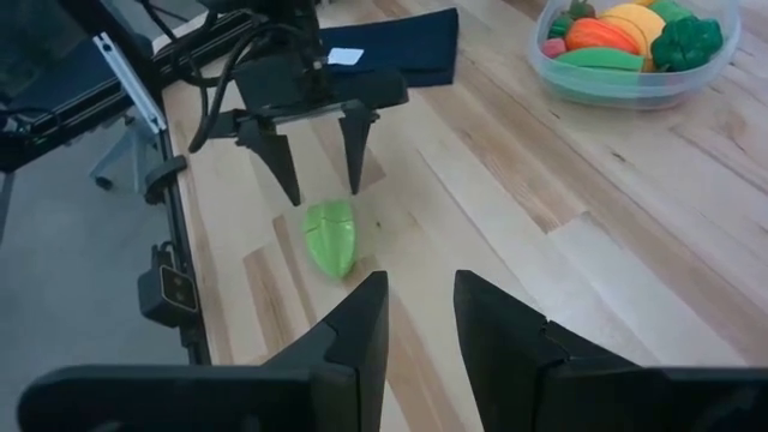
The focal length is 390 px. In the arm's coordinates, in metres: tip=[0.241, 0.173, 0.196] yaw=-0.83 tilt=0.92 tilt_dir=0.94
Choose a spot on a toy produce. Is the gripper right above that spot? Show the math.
Toy produce: pixel (689, 41)
Where the gripper would land: (473, 387)
Offset right in the picture: about 0.215 m
Offset up in the picture: about 0.260 m
Picture right, in the arm's axes = (cos(yaw), sin(yaw)) = (cos(-0.83), sin(-0.83)) = (0.675, -0.738)
Picture up, in the arm's axes = (-sin(yaw), cos(yaw)) = (0.738, 0.675)
Move = offset right * picture right + offset up * picture up = 0.215 * (0.675, -0.738) + 0.260 * (0.738, 0.675) = (0.337, 0.017) m
Goal = tip + move = (0.241, 0.173) + (0.337, 0.017) = (0.578, 0.190) m
Length of the move = sqrt(0.337^2 + 0.017^2) = 0.337 m
Lined up (within 0.02 m)? 0.337 >= 0.02, so no
